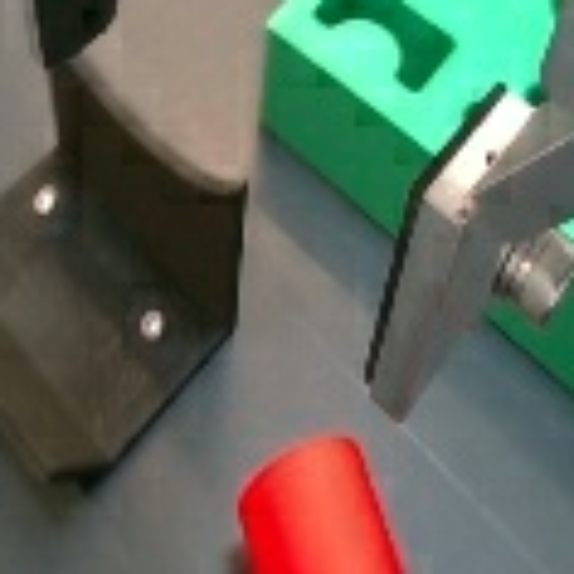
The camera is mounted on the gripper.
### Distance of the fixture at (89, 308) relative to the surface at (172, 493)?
My estimate is 3.0 in.

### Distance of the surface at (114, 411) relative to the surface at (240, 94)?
My estimate is 6.5 in.

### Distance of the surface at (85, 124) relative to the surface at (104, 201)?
My estimate is 1.2 in.

